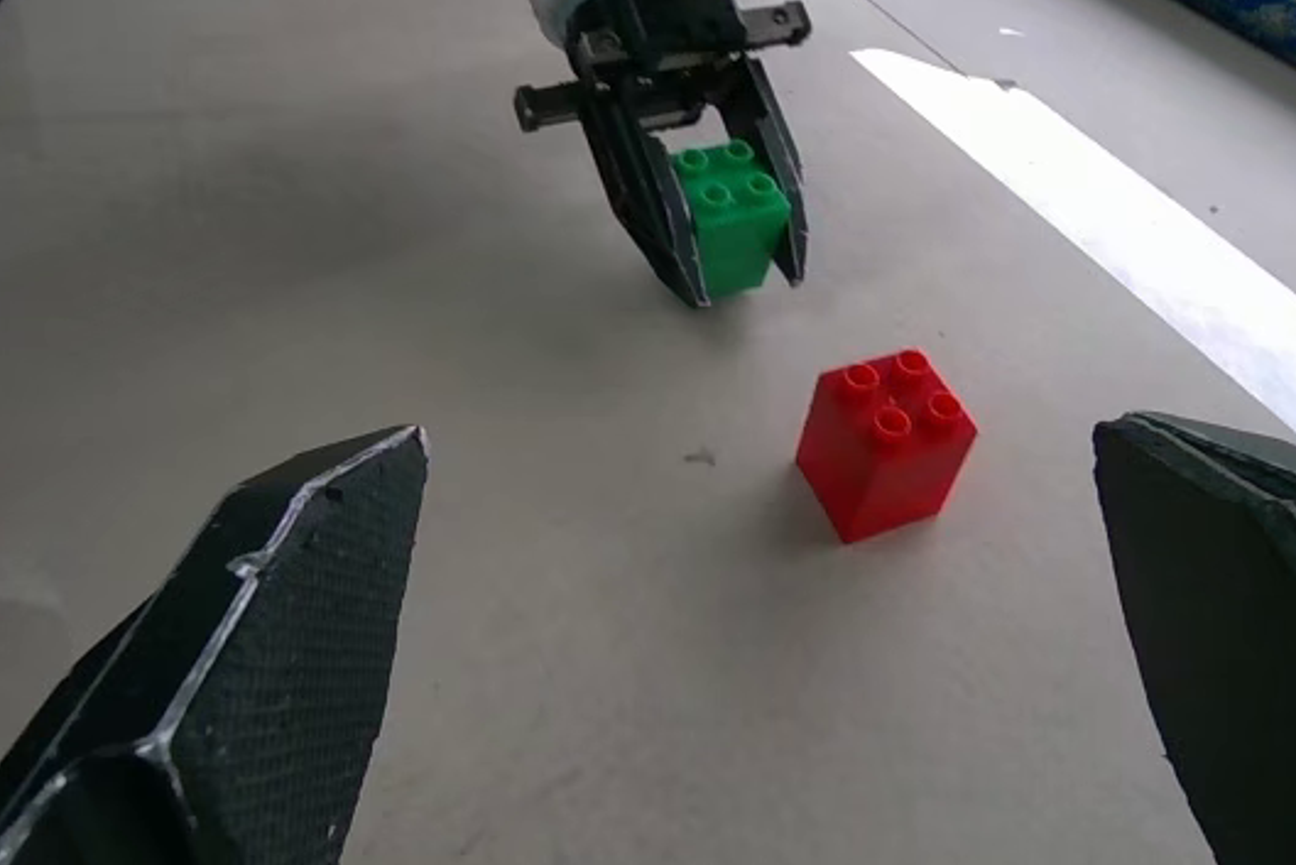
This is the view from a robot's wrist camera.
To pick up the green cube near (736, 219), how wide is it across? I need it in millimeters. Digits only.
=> 29
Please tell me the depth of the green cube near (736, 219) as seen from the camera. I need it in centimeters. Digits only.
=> 26.8
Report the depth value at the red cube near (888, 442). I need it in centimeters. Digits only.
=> 21.7
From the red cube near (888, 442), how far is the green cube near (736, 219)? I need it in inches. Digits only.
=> 3.3
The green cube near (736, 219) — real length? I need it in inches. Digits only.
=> 1.7
